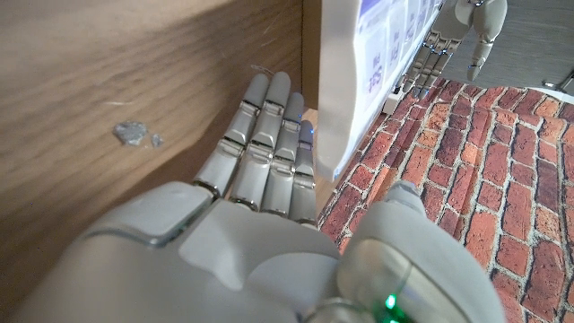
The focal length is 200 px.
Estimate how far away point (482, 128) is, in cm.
75.2
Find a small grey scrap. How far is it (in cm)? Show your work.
Position in the image: (130, 130)
Endpoints: (130, 121), (130, 144)
Size in pixels = 144 - 121 = 23 px
Real size: about 1.1 cm
Depth = focal length * real size / size in pixels = 200 * 1.1 / 23 = 9.6 cm
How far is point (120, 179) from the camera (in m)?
0.105
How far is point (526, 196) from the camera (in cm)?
59.1
